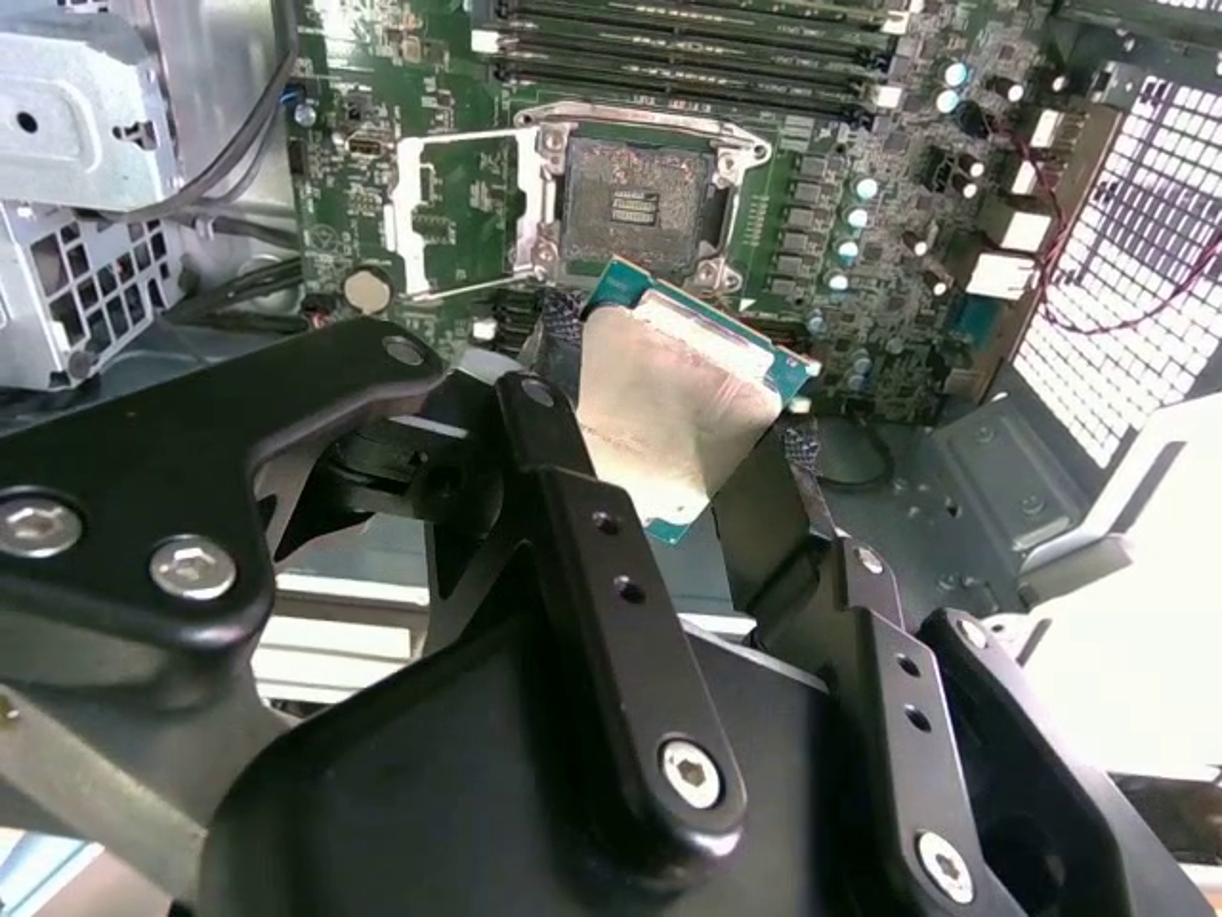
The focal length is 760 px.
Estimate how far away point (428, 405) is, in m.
0.107
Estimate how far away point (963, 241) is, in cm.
31.6
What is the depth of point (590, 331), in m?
0.141
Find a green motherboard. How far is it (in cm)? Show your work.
Pixel: (489, 148)
Edges: (300, 211), (976, 211)
Apparent size = 976 - 300 = 676 px
True size ≈ 28.4 cm
Distance = focal length × true size / apparent size = 760 × 28.4 / 676 = 31.9 cm
